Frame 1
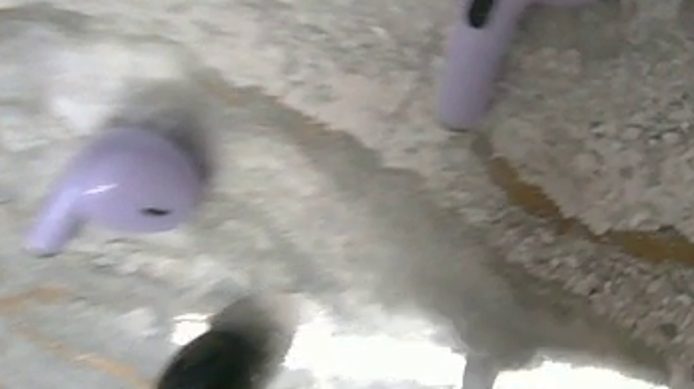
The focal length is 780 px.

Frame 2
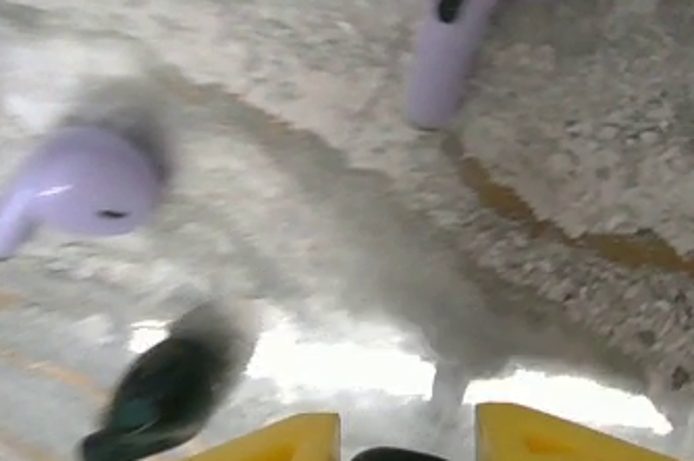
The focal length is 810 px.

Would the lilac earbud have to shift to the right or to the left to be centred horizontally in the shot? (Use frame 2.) Right.
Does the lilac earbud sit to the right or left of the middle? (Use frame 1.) Left.
